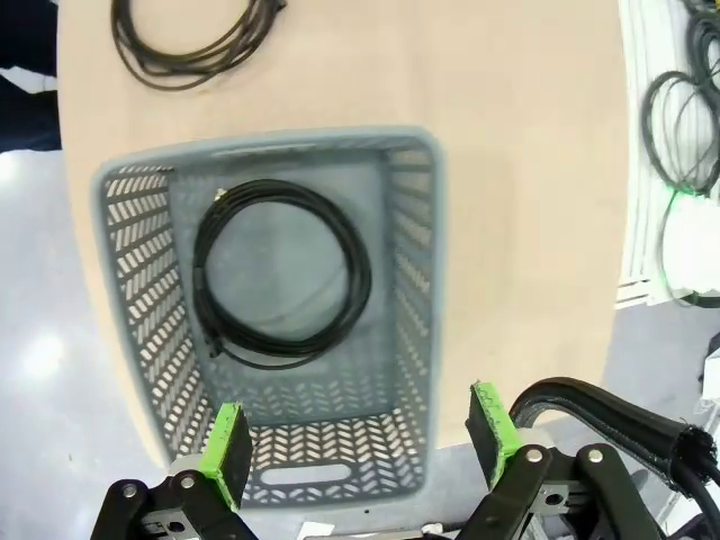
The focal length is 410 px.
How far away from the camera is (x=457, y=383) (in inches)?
17.49

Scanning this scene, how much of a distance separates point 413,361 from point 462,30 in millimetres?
303

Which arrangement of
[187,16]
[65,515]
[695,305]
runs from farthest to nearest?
1. [65,515]
2. [695,305]
3. [187,16]

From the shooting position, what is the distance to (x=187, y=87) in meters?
0.279

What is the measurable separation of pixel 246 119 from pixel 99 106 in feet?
0.479

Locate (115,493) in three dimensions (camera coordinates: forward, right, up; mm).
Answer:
(82, -65, -52)

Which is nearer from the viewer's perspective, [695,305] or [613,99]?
[613,99]

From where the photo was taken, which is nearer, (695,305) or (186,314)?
(186,314)

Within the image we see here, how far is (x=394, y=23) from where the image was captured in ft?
0.995

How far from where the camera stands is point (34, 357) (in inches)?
46.37

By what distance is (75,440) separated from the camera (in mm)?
1328

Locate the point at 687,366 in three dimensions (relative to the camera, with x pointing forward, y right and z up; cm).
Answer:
(186.5, 191.5, -45.0)

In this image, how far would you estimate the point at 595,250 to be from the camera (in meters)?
0.413

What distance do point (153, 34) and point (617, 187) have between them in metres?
0.499

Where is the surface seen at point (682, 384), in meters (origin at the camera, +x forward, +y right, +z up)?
(1.911, 1.925, -0.570)

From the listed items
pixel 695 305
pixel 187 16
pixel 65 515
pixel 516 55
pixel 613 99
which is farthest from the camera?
pixel 65 515

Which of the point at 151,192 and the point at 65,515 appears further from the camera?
the point at 65,515

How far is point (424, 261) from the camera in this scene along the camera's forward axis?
27.4cm

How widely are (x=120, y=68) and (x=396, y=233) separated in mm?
299

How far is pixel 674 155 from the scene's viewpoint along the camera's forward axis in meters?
0.548

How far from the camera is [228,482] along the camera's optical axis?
10.1 centimetres

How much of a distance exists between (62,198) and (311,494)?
4.117ft

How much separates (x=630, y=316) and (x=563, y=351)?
60.97 inches
